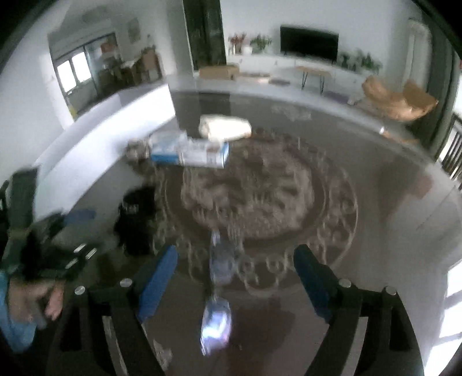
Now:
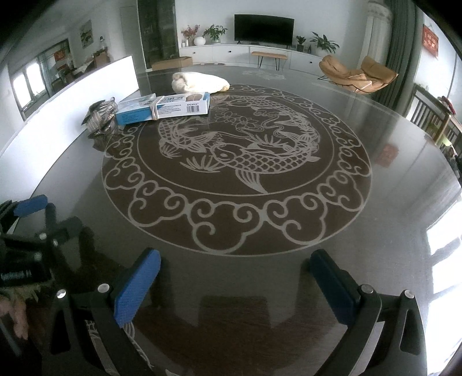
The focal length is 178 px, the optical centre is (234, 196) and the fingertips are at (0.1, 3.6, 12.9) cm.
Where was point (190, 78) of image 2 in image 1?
[213, 127]
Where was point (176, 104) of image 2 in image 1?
[199, 154]
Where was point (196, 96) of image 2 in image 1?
[215, 148]
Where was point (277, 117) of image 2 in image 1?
[282, 174]
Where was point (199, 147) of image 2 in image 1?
[208, 201]
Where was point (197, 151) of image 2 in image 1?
[206, 206]
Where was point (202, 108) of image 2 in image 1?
[219, 161]
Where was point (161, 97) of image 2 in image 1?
[188, 143]
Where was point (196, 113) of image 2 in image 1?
[213, 165]
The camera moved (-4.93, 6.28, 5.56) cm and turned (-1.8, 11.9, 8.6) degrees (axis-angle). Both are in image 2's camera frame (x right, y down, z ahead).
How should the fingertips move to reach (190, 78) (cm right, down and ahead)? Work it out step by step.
Match in image 1: (213, 127)
Lens distortion: too large to triangulate
Estimated depth ≈ 23.3 cm
Right of the camera ≈ -7.0 cm
Down from the camera ≈ -19.0 cm
Offset = (right, down, depth) - fingertips = (-7.0, -19.0, 23.3) - (0.1, 3.6, 12.9) = (-7.1, -22.6, 10.4) cm
If I closed now, would that point be between the fingertips? no
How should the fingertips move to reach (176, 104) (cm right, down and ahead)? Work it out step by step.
Match in image 1: (199, 154)
Lens distortion: too large to triangulate
Estimated depth ≈ 21.0 cm
Right of the camera ≈ -7.9 cm
Down from the camera ≈ -12.6 cm
Offset = (right, down, depth) - fingertips = (-7.9, -12.6, 21.0) - (0.1, 3.6, 12.9) = (-8.0, -16.2, 8.1) cm
If I closed now, would that point be between the fingertips? no
